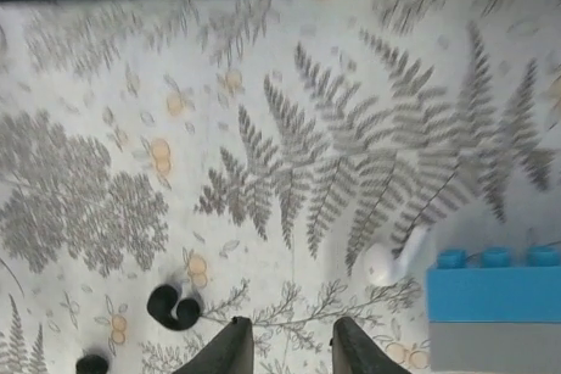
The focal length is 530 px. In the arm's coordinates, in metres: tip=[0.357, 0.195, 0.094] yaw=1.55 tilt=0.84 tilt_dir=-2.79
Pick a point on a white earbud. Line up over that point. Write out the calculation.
White earbud: at (386, 262)
Spot straight below the gripper: (368, 286)
Error right in the image: about 0.008 m
Error up in the image: about 0.010 m
Image right, in the arm's axes = (cos(yaw), sin(yaw)) = (cos(1.55), sin(1.55)) = (0.021, 1.000)
Image up, in the arm's axes = (-sin(yaw), cos(yaw)) = (-1.000, 0.021)
Move = error right * image right + error up * image up = 0.008 * (0.021, 1.000) + 0.010 * (-1.000, 0.021) = (-0.010, 0.008) m
New position = tip + move = (0.357, 0.195) + (-0.010, 0.008) = (0.347, 0.203) m
Distance to move = sqrt((-0.010)^2 + 0.008^2) = 0.013 m
Lined up before the move (within 0.02 m)? 0.013 < 0.02, so yes
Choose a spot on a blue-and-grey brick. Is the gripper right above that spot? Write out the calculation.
Blue-and-grey brick: at (526, 316)
Spot straight below the gripper: (368, 286)
Error right in the image: about 0.062 m
Error up in the image: about -0.004 m
Image right, in the arm's axes = (cos(yaw), sin(yaw)) = (cos(1.55), sin(1.55)) = (0.021, 1.000)
Image up, in the arm's axes = (-sin(yaw), cos(yaw)) = (-1.000, 0.021)
Move = error right * image right + error up * image up = 0.062 * (0.021, 1.000) + (-0.004) * (-1.000, 0.021) = (0.005, 0.062) m
New position = tip + move = (0.357, 0.195) + (0.005, 0.062) = (0.362, 0.257) m
Distance to move = sqrt(0.005^2 + 0.062^2) = 0.062 m
Lined up (within 0.02 m)? 0.062 >= 0.02, so no
